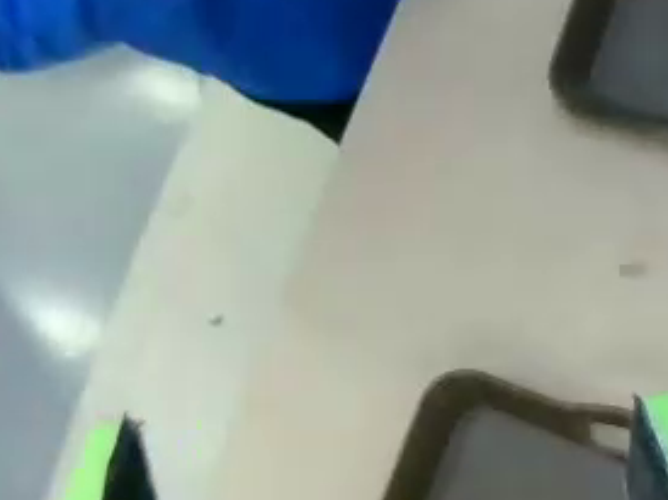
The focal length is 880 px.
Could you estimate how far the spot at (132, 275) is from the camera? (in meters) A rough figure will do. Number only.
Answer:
2.05
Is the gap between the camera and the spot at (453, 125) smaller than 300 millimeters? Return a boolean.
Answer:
false
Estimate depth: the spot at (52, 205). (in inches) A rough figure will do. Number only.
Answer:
89
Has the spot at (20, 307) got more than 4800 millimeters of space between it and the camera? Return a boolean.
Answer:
false
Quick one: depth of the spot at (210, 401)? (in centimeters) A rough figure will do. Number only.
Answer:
184
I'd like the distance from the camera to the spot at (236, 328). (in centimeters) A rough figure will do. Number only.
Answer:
184
